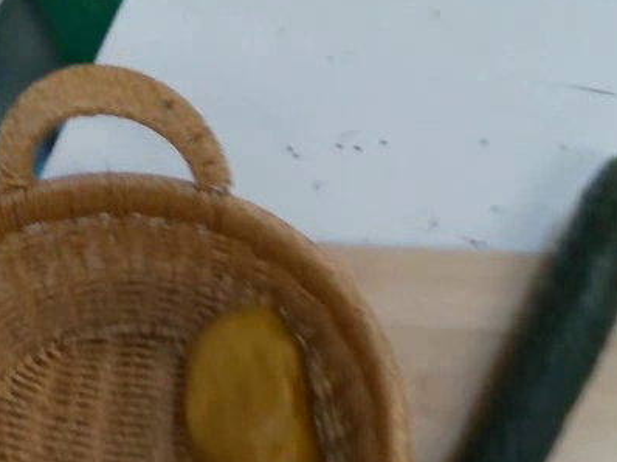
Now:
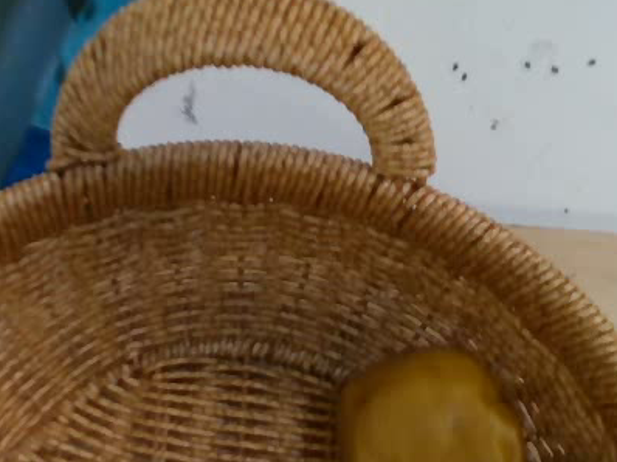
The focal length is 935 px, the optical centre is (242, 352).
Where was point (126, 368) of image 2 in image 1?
[52, 344]
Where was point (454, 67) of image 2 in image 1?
[289, 148]
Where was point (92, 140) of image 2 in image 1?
[16, 171]
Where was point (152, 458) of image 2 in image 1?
[69, 402]
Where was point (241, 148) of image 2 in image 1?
[111, 175]
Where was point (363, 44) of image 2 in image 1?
[173, 102]
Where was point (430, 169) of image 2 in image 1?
[229, 182]
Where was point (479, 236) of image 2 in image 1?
[262, 223]
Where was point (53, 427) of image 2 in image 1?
[0, 384]
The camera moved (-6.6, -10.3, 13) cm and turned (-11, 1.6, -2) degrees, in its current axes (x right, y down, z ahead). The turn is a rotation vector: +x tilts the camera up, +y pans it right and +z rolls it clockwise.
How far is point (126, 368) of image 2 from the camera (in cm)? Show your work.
In image 1: (52, 344)
Lens distortion: small
With the camera's turn undone = (52, 344) rotated by (11, -1.6, 2) degrees = (24, 154)
Disparity in y = 154 − 368 = -214 px
Pixels from centre = 154 − 352 = -198 px
Depth = (focal length × move down − pixels from centre × move ahead) / disparity = (935 × (-10.3) − (-198) × 13) / (-214) = (-9630.5 − (-2574)) / (-214) = -7056.5 / (-214) = 33.0 cm
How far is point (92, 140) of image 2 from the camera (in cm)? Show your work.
In image 1: (16, 171)
Lens distortion: small
With the camera's turn undone = (16, 171) rotated by (11, -1.6, 2) degrees = (-16, -36)
Disparity in y = -36 − 140 = -176 px
Pixels from centre = -36 − 352 = -388 px
Depth = (focal length × move down − pixels from centre × move ahead) / disparity = (935 × (-10.3) − (-388) × 13) / (-176) = (-9630.5 − (-5044)) / (-176) = -4586.5 / (-176) = 26.1 cm
